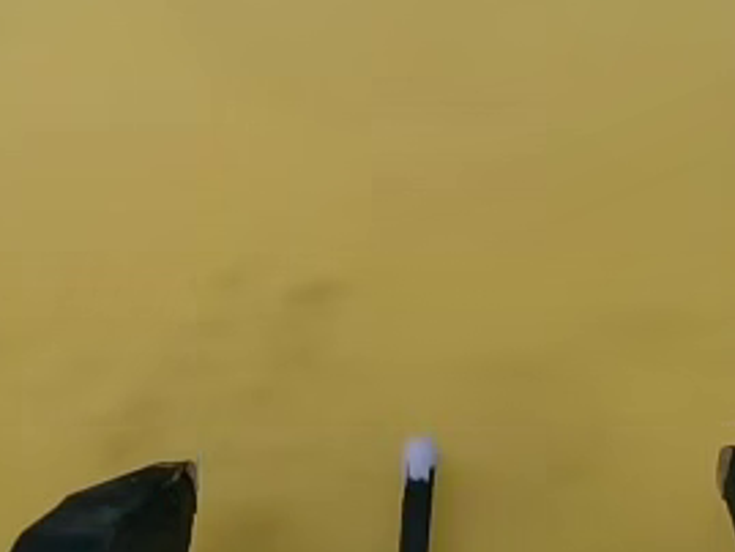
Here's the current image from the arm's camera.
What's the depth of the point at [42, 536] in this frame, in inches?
Around 3.1 in
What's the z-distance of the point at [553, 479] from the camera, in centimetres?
Around 11.0 cm
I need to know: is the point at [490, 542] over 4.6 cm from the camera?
Yep
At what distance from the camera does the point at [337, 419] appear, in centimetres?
Around 12.0 cm
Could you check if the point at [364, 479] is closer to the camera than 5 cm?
Nope
